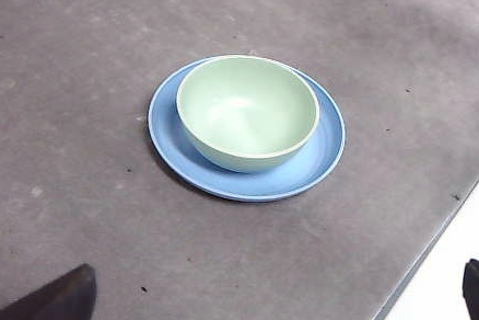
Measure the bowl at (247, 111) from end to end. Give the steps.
Actual span ≈ 13.2 cm
Edges: (200, 64), (292, 156)
Span in the image = √((292 - 200)² + (156 - 64)²) = 130 px
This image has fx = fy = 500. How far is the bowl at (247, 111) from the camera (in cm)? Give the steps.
Depth = focal length · actual span / span in the image = 500 · 13.2 / 130 = 50.8 cm
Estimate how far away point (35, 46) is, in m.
0.561
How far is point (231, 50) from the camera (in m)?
0.615
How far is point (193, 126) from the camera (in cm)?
48.2
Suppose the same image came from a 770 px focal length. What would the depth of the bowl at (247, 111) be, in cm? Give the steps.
Depth = focal length · actual span / span in the image = 770 · 13.2 / 130 = 78.2 cm
